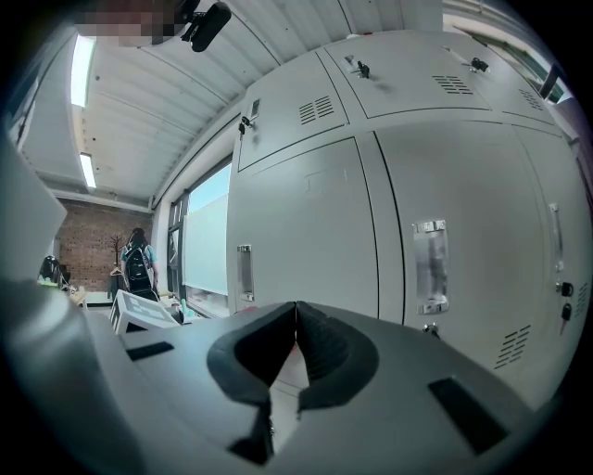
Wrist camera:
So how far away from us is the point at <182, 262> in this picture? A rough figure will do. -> That's 2.13 meters.
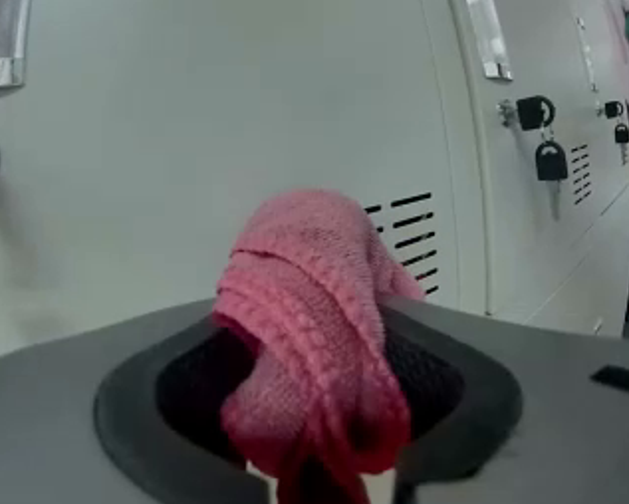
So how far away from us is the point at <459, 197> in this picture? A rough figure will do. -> That's 0.17 meters.
